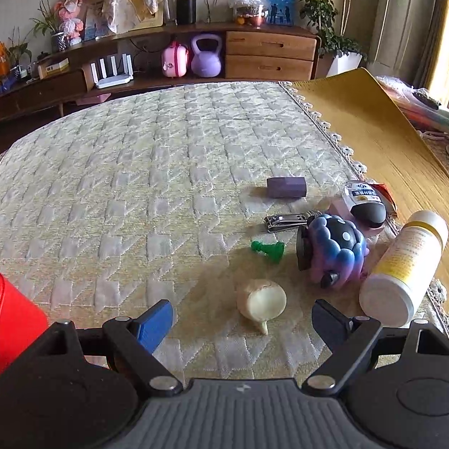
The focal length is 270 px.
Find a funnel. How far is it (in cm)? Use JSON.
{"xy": [261, 304], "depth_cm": 16.2}
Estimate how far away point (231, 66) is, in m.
1.262
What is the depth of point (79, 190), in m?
0.252
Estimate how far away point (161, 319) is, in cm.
11.9
